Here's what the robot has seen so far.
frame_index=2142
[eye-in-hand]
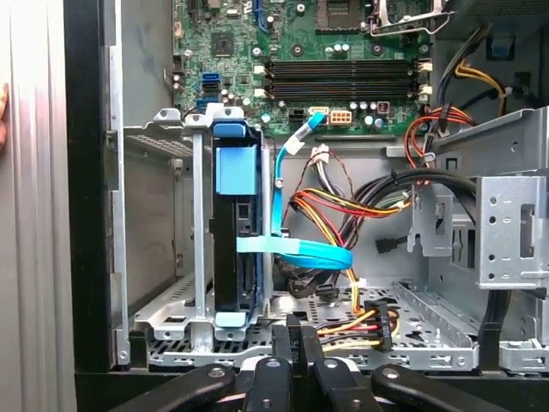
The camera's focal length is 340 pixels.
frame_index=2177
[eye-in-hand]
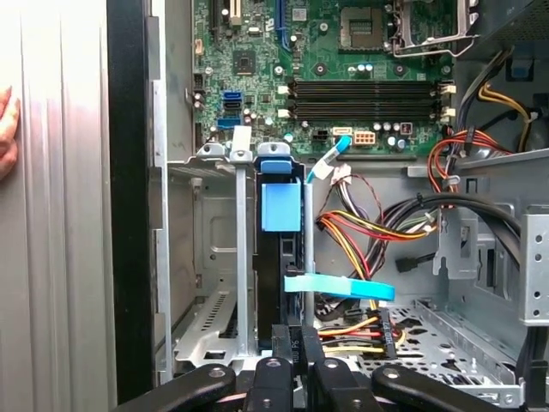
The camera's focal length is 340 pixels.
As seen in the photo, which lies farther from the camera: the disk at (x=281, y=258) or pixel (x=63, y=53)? pixel (x=63, y=53)
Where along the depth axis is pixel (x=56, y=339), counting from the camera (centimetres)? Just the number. 35.1
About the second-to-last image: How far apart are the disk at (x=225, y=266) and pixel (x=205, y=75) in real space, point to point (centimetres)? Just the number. 20.5
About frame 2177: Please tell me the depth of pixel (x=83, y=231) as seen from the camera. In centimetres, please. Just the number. 34.6
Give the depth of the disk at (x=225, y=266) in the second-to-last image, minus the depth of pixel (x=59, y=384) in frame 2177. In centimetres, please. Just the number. -16.0
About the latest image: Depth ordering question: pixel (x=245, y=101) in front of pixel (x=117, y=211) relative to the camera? no
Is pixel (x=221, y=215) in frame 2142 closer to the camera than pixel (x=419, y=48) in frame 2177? yes
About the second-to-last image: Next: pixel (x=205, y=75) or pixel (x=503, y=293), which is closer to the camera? pixel (x=503, y=293)
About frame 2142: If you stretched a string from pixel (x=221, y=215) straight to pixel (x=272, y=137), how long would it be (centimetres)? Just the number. 15.6
